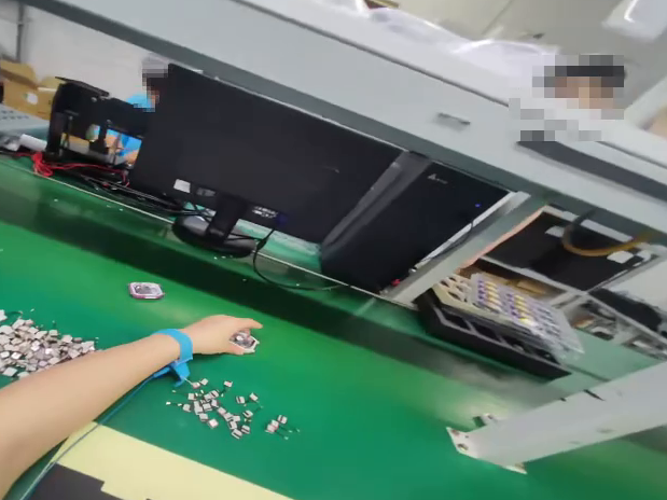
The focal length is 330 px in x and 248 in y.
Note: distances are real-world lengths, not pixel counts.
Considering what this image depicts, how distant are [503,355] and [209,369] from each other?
27.31 inches

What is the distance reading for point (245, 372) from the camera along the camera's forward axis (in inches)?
15.35

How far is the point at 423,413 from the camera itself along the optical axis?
1.664 feet

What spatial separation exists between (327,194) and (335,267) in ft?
0.69

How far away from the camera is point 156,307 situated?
42.2cm

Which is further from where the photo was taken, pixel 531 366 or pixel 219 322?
pixel 531 366

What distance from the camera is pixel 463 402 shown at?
0.60 m

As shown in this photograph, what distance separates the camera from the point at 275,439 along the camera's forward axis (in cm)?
32.8

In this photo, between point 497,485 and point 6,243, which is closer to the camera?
point 6,243

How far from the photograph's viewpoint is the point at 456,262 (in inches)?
32.71

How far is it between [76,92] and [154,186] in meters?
0.28

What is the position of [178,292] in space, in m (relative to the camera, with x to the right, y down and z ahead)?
(-0.231, 0.085, 0.469)

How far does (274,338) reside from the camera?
0.48m

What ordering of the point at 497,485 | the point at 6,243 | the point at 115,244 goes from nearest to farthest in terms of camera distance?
the point at 6,243
the point at 497,485
the point at 115,244

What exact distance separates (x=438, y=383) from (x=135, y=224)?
70.9cm

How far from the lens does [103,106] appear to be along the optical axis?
1.952ft

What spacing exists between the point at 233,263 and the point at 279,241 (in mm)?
251

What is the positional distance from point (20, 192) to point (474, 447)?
3.392ft

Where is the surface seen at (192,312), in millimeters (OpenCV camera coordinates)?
(-206, 125, 464)

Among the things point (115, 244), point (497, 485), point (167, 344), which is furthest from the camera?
point (115, 244)

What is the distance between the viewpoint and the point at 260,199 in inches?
27.78

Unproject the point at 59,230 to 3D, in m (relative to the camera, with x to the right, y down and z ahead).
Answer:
(-0.660, -0.078, 0.667)
